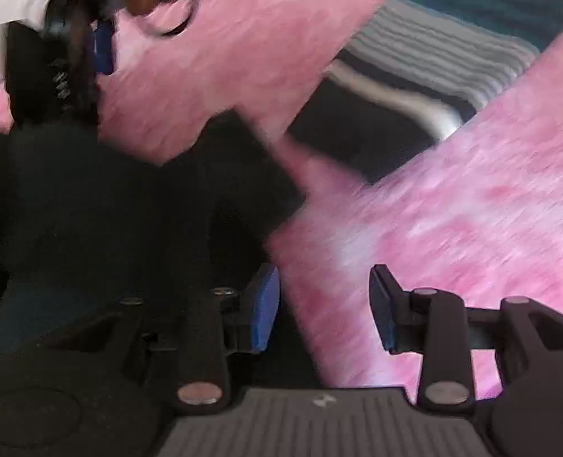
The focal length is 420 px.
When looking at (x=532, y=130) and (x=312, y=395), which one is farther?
(x=532, y=130)

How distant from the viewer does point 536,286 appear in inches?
7.34

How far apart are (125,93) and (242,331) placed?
0.40 meters

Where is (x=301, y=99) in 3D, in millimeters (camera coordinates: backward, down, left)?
(-308, -97, -14)

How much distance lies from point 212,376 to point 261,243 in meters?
0.19

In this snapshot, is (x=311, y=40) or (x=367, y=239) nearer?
(x=367, y=239)

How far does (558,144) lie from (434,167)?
0.08 metres

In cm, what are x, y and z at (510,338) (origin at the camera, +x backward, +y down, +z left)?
(-7.9, 2.5, -4.8)

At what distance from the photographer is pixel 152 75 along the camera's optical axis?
413 mm

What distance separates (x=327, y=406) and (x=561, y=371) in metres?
0.04

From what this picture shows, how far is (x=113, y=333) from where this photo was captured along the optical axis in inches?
3.37

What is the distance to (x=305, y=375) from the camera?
217 millimetres

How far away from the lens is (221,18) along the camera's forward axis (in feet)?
1.33

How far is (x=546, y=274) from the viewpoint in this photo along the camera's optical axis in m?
0.19

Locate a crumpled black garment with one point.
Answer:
(78,205)

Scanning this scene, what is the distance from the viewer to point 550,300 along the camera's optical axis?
0.18m

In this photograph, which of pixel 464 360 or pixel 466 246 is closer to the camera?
pixel 464 360

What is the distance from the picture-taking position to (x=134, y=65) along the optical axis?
17.32 inches
